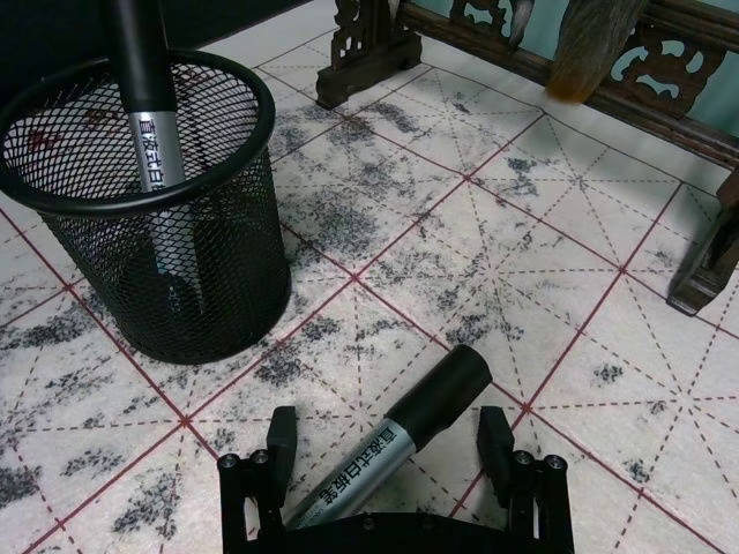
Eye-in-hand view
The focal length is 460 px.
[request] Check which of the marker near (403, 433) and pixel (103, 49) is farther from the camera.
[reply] Pixel (103, 49)
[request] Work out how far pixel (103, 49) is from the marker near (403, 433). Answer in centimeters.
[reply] 38.4 cm
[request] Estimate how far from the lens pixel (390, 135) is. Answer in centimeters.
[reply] 30.4 cm
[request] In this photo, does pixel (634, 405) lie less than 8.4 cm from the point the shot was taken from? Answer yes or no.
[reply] No
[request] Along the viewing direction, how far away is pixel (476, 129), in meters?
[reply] 0.309 m
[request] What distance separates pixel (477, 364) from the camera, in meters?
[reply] 0.186 m
